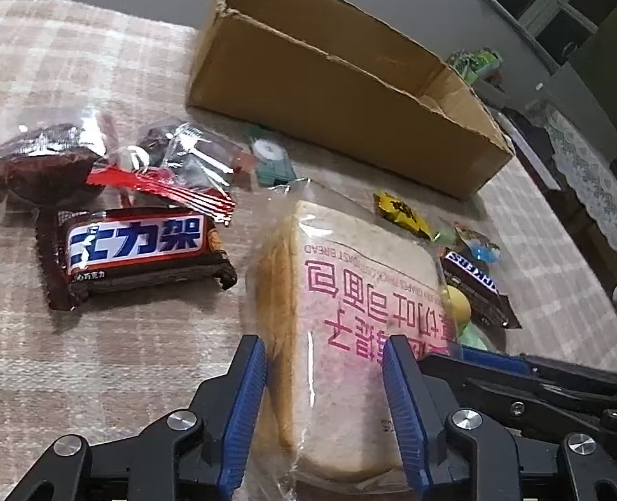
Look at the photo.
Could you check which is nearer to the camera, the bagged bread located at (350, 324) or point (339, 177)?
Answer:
bagged bread located at (350, 324)
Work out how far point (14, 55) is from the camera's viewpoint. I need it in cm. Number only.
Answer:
16.4
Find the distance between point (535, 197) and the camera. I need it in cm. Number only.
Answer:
47.0
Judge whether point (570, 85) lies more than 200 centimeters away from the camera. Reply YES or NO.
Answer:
NO
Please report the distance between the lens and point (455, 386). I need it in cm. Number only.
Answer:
13.1
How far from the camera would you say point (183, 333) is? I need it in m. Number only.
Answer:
0.136
